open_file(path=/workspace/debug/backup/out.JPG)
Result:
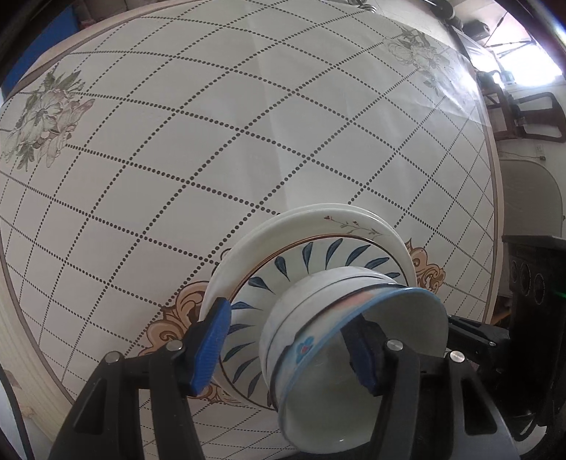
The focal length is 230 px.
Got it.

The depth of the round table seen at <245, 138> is 18.1 centimeters.
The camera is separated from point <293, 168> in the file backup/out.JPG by 19.3 centimeters.
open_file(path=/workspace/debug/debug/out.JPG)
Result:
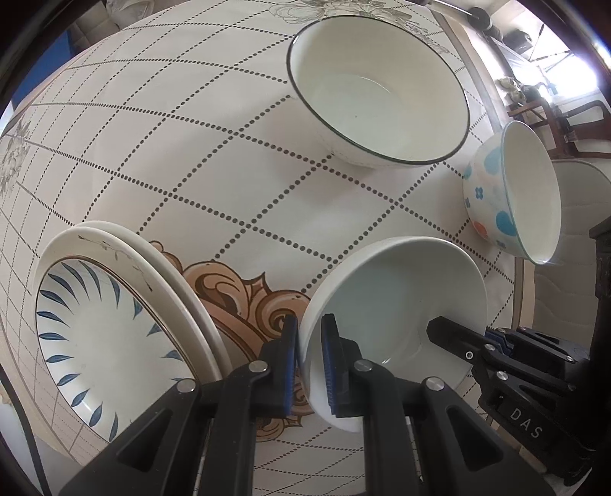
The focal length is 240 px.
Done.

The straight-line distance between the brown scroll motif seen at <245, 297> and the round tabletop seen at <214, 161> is 9.8 centimeters.
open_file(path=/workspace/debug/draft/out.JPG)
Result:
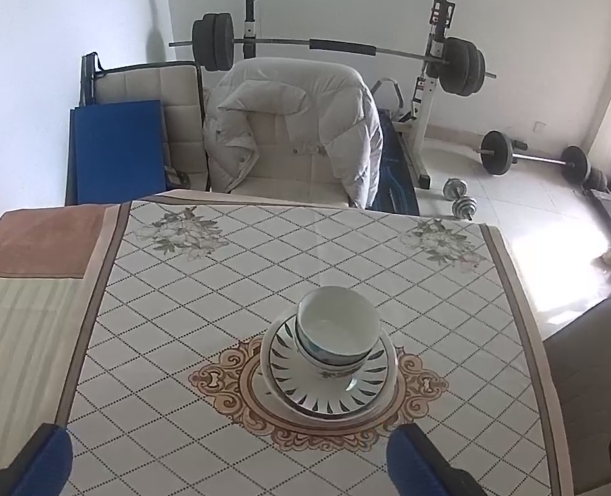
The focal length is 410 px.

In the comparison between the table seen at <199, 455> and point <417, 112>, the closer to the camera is the table seen at <199, 455>.
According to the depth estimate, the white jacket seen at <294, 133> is 132.0 centimeters from the camera.
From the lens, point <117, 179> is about 118.9 centimeters away.
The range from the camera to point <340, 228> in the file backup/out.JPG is 16.3 centimeters.
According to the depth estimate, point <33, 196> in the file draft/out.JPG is 95.1 centimeters from the camera.
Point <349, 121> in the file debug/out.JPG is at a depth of 15.2 centimeters.
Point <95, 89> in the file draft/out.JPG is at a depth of 119.9 centimeters.
